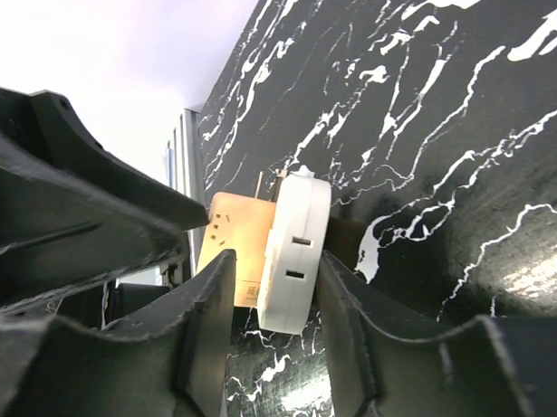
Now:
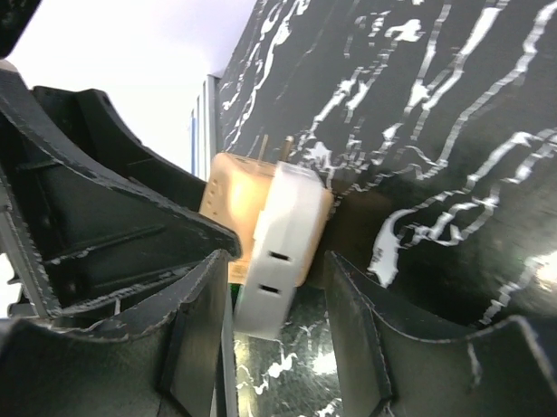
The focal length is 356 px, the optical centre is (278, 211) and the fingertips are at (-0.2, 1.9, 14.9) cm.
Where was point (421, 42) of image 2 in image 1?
[388, 83]
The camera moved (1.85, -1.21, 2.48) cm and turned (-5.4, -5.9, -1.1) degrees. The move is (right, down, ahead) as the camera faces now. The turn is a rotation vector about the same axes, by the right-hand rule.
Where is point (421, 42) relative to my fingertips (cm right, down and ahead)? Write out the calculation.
Same point in image 1: (388, 83)
Lens distortion: small
Corrected for the turn = (388, 83) rotated by (5.4, 5.9, 1.1) degrees = (438, 40)
Shift in x = 438 - 421 = 17 px
Pixels from centre = 438 - 278 = 160 px
Depth = (focal length · move right - pixels from centre · move ahead) / shift = (356 · 1.85 - 160 · 2.48) / 17 = (658.6 - 396.8) / 17 = 261.8 / 17 = 15.4 cm
Right of the camera ≈ 6.3 cm
Down from the camera ≈ -7.5 cm
Offset = (right, down, depth) - fingertips = (6.3, -7.5, 15.4) - (-0.2, 1.9, 14.9) = (6.5, -9.4, 0.5) cm
Between the fingers? no
